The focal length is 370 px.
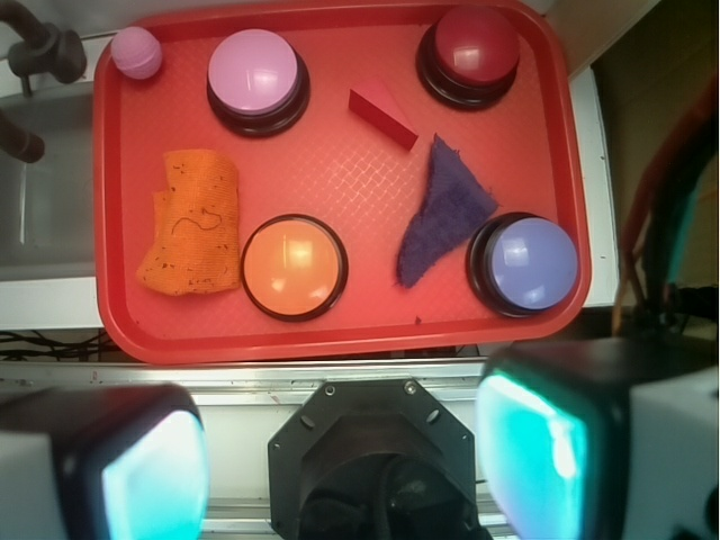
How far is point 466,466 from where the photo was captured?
0.853ft

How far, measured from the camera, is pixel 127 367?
0.288 metres

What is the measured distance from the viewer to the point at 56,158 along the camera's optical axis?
310 mm

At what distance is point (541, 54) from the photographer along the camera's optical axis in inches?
12.20

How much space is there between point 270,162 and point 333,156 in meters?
0.052

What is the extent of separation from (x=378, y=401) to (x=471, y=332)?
9.2 cm

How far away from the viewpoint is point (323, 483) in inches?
8.31

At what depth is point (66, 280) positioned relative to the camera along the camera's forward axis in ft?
0.997

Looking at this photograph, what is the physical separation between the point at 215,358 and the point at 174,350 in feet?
0.109

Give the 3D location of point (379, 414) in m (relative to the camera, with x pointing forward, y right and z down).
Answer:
(0.260, 0.026, 0.098)

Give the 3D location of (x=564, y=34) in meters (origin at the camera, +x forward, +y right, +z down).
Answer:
(0.303, 0.195, -0.212)

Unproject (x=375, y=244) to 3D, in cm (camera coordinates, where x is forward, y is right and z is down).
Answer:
(30.3, 2.7, -2.5)

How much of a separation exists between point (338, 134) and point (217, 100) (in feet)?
0.323

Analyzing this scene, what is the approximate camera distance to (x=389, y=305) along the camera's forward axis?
30.1 centimetres

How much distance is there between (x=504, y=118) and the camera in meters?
0.310

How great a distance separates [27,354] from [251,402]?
0.680 feet

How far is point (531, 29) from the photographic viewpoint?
1.009ft

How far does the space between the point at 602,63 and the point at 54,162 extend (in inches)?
19.73
